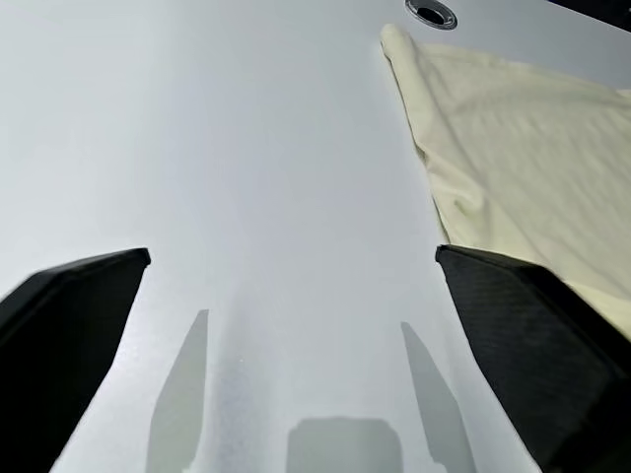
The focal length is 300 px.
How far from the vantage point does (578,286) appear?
18.8cm

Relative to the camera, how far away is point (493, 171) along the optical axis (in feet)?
0.747

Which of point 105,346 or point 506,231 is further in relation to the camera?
point 506,231

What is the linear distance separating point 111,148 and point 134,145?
0.039ft

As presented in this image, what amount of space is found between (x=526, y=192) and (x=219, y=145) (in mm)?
224

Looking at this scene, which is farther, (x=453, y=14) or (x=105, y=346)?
(x=453, y=14)

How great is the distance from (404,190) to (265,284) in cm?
11.6

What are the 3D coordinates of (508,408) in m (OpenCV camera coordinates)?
(0.044, 0.036, 0.068)

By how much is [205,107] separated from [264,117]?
0.040 m

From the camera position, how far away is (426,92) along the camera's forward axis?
0.256 meters

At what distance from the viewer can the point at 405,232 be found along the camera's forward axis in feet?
0.615

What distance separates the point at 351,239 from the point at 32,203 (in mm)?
167

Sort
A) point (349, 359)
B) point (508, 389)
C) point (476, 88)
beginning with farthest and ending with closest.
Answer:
point (476, 88), point (349, 359), point (508, 389)

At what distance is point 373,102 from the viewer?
241 millimetres

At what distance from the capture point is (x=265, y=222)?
0.560 ft

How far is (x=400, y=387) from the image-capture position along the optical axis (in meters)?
0.140

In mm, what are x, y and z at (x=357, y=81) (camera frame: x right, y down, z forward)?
(35, -142, 250)

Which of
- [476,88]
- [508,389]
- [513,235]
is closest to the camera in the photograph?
[508,389]

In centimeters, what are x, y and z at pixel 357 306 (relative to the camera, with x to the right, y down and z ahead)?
(2.2, 3.0, 15.7)

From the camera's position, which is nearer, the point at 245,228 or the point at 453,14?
the point at 245,228

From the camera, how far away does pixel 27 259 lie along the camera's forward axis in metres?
0.137

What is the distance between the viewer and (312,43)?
261 millimetres

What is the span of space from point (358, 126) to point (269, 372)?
18.2cm
